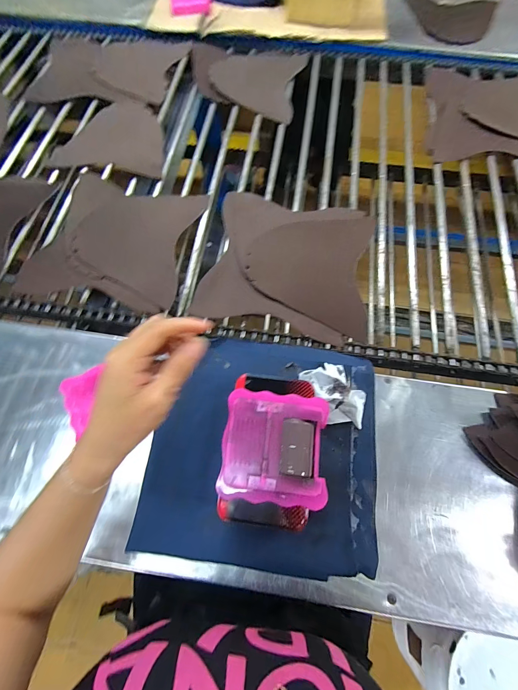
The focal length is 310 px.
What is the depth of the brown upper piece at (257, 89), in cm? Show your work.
Edges: (191, 53), (307, 64)
True span ≈ 28.5 cm
Span in pixels = sqrt((307 - 191)^2 + (64 - 53)^2) = 117 px
Distance = focal length * true span / span in pixels = 310 * 28.5 / 117 = 75.5 cm
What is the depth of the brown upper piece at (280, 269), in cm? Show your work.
Edges: (192, 297), (367, 334)
True span ≈ 32.2 cm
Span in pixels = sqrt((367 - 192)^2 + (334 - 297)^2) = 179 px
Distance = focal length * true span / span in pixels = 310 * 32.2 / 179 = 55.8 cm
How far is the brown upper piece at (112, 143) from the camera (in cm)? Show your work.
Edges: (52, 153), (163, 165)
True span ≈ 25.2 cm
Span in pixels = sqrt((163 - 52)^2 + (165 - 153)^2) = 112 px
Distance = focal length * true span / span in pixels = 310 * 25.2 / 112 = 69.8 cm
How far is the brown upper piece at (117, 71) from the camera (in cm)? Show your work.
Edges: (24, 96), (190, 45)
True span ≈ 43.5 cm
Span in pixels = sqrt((190 - 24)^2 + (96 - 45)^2) = 174 px
Distance = focal length * true span / span in pixels = 310 * 43.5 / 174 = 77.5 cm
